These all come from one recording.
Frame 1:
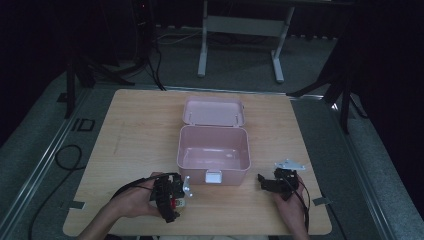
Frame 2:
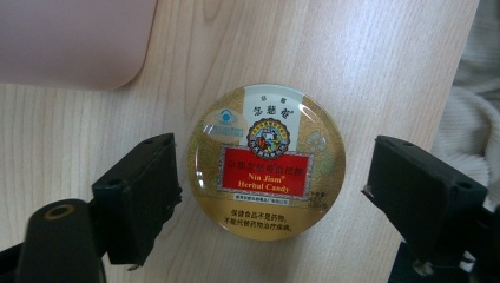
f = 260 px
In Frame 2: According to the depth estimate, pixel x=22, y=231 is 15cm from the camera.
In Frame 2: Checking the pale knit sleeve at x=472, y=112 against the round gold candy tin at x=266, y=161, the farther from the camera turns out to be the pale knit sleeve.
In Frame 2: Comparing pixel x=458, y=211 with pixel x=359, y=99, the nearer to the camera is pixel x=458, y=211.
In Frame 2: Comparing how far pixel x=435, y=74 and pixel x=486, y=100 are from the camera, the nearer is pixel x=435, y=74.
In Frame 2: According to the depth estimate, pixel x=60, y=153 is 14cm from the camera.
